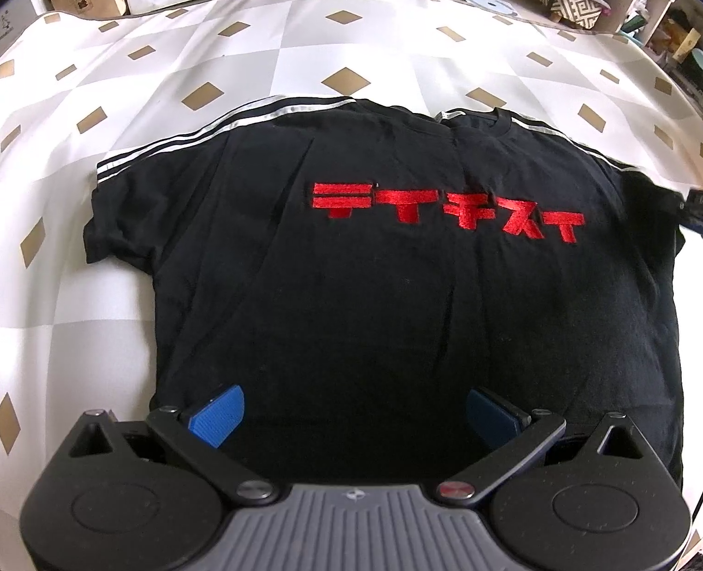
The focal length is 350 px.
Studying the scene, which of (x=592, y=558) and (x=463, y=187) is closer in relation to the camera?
(x=592, y=558)

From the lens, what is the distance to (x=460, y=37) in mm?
433

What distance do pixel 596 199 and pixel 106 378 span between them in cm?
42.3

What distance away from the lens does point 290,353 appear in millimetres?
199

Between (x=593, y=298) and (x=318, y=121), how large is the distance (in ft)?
0.892

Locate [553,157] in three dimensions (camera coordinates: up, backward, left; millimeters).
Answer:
(126, -272, -191)

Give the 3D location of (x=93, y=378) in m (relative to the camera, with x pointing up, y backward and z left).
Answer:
(-0.061, -0.185, 0.181)

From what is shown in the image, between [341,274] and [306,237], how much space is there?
0.114ft

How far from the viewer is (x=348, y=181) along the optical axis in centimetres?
24.3

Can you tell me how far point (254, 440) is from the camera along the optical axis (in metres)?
0.178

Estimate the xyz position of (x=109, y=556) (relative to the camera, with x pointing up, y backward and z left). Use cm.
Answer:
(-4.3, -3.2, 4.0)

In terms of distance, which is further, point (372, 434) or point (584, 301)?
point (584, 301)

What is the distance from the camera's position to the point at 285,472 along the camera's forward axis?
0.566 ft

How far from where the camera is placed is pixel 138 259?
8.27 inches

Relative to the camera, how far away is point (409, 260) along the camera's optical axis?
22.3 centimetres

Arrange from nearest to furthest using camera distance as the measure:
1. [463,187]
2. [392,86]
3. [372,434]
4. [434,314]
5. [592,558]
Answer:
[592,558], [372,434], [434,314], [463,187], [392,86]

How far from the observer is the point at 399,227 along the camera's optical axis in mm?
230

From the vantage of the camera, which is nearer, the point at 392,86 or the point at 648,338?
the point at 648,338

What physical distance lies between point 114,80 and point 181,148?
300 mm

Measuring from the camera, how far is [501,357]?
0.664 feet

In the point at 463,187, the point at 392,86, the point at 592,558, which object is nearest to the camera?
the point at 592,558

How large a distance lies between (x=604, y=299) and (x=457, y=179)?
6.01 inches

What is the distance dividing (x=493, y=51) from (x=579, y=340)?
1.587 feet
